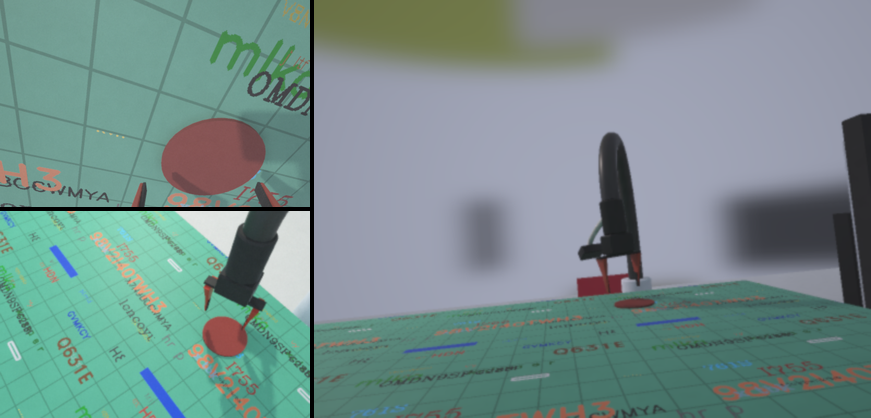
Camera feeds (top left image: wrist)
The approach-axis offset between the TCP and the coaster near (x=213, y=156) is 31 millimetres.
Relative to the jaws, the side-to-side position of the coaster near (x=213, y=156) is 14 millimetres right.
